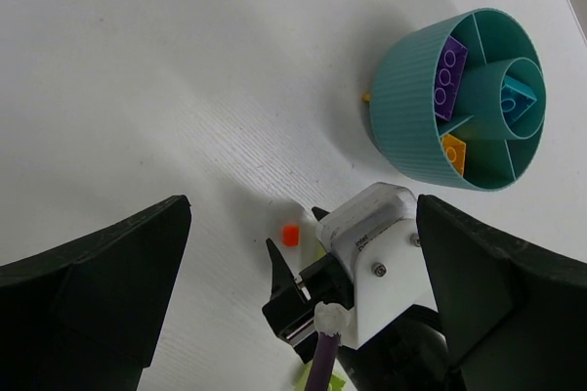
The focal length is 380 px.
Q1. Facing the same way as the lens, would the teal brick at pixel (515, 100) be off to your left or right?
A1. right

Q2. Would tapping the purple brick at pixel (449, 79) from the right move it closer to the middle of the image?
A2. yes

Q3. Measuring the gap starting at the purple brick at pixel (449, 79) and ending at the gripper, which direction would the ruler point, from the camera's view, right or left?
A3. left

